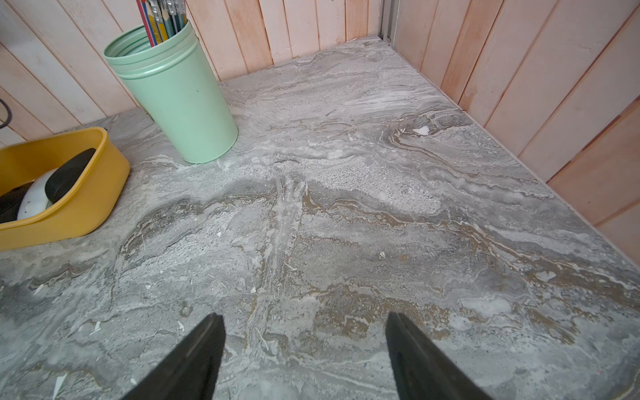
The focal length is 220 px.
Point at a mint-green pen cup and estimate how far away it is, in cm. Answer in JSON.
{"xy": [165, 72], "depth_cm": 27.1}
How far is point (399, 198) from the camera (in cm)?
27.9
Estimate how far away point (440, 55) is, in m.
0.436
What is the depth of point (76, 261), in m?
0.308
